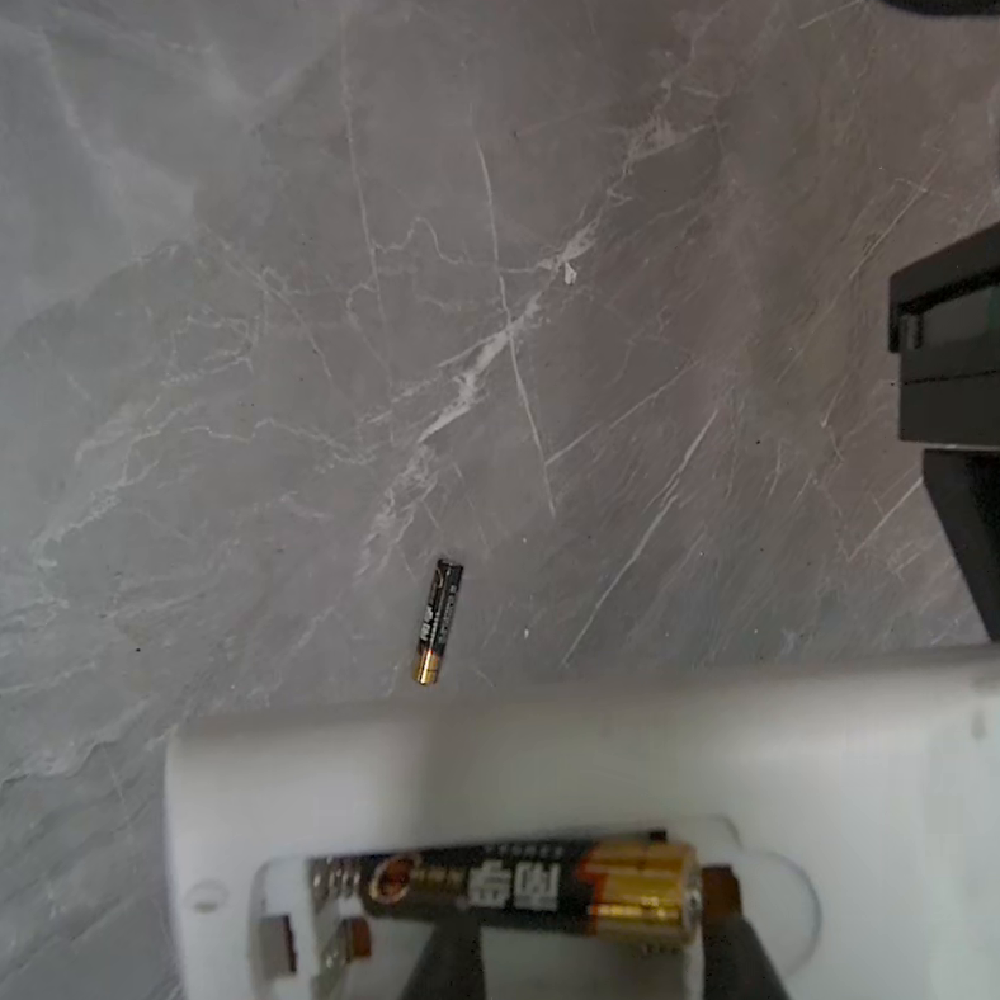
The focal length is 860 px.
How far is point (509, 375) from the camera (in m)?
0.332
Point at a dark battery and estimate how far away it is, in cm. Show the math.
Position in the image: (617, 887)
Edges: (347, 860), (698, 895)
Size in the image = sqrt((698 - 347)^2 + (895 - 860)^2) = 353 px
True size ≈ 4.5 cm
Distance from the camera = focal length * true size / size in the image = 860 * 4.5 / 353 = 11.0 cm
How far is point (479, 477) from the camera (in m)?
0.331
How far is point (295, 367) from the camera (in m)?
0.292
